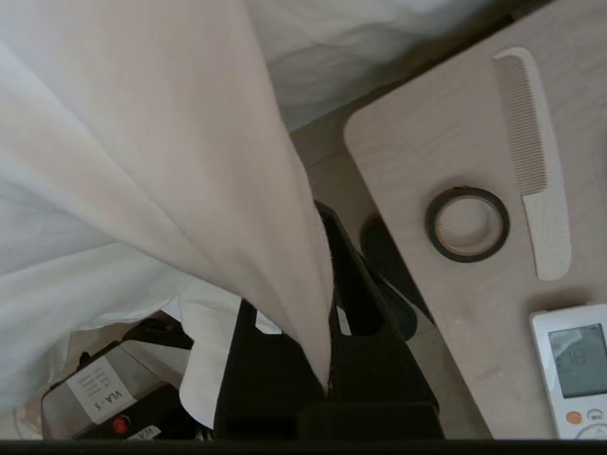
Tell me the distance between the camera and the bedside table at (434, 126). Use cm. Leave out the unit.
32.7
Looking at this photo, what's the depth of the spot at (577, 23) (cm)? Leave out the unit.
30.6
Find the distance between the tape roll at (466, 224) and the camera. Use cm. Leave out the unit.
33.6
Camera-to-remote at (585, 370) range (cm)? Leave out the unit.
35.1
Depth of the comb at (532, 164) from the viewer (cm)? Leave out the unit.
32.7
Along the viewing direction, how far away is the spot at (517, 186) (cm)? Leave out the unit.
33.1
